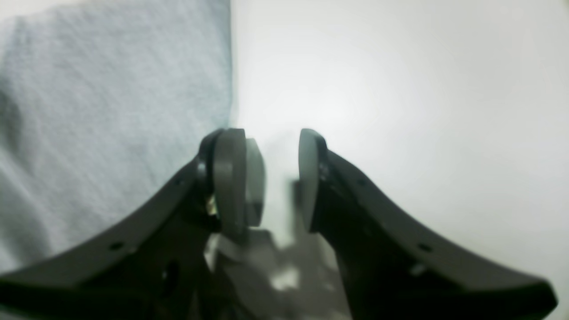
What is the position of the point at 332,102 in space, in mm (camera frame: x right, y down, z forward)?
(26, -33, 137)

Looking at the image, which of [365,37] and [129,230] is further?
[365,37]

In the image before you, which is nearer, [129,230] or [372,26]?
[129,230]

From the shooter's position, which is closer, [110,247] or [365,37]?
[110,247]

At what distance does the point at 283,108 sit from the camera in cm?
14.0

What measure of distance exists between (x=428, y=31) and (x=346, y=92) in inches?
2.09

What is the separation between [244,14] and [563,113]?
175 mm

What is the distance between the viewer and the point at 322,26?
0.138 meters

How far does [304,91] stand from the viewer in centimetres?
13.9

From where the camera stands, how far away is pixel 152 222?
0.063 metres

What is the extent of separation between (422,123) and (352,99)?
0.038m

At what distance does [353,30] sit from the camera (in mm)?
135

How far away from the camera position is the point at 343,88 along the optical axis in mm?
136

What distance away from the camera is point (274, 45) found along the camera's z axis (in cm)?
14.1

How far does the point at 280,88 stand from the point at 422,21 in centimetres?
8.4

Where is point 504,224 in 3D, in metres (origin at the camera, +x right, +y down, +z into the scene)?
(0.110, 0.032, 0.120)

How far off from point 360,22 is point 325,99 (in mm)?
47

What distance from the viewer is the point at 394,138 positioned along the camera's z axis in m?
0.130

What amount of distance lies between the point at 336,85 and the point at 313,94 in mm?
14

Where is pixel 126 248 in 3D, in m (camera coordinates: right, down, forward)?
(-0.035, 0.019, 0.053)

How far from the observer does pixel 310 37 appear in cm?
13.9
